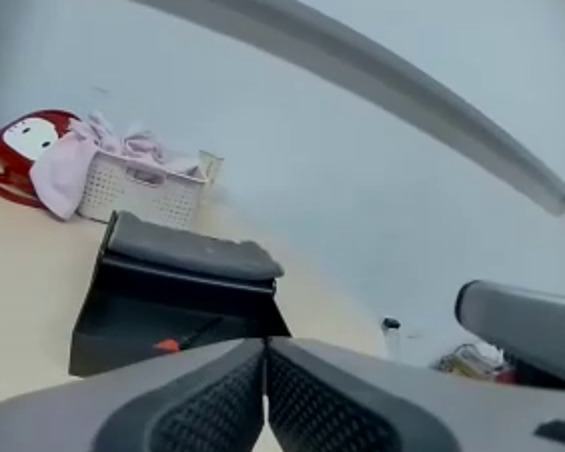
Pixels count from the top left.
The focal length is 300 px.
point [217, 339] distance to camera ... 38 cm
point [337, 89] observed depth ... 103 cm
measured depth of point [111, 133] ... 55 cm
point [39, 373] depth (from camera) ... 21 cm
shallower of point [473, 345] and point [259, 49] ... point [259, 49]
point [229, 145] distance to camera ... 102 cm
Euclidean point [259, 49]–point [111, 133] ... 63 cm
